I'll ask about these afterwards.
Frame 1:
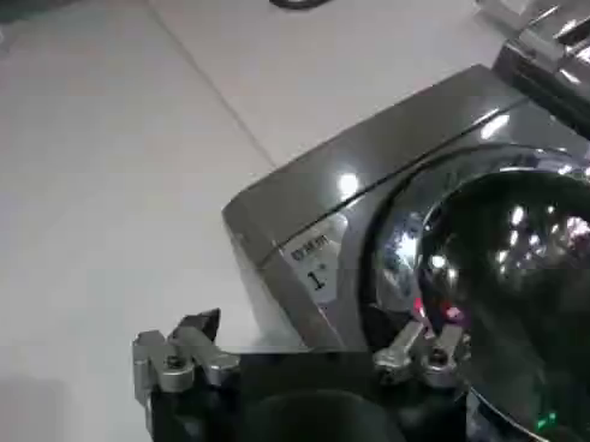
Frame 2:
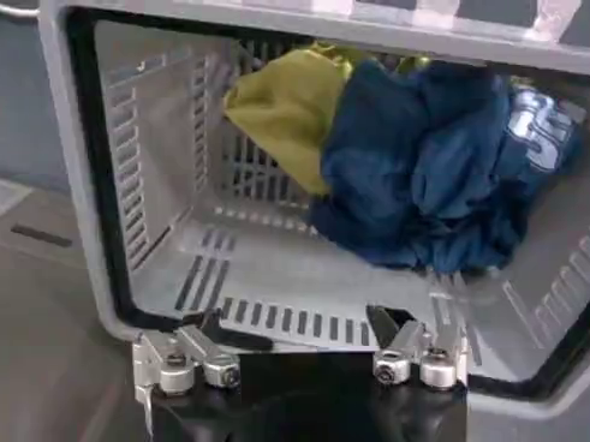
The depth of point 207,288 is 51.6 centimetres.
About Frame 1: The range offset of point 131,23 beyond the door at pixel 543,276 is 174.2 centimetres.
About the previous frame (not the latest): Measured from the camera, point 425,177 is 70.1 centimetres away.
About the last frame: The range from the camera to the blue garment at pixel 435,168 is 46.2 centimetres.
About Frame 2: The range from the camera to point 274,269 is 56.4 centimetres.
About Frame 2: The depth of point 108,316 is 43.2 centimetres.
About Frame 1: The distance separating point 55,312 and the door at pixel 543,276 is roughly 159.9 centimetres.
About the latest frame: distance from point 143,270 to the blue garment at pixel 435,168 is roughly 37.6 centimetres
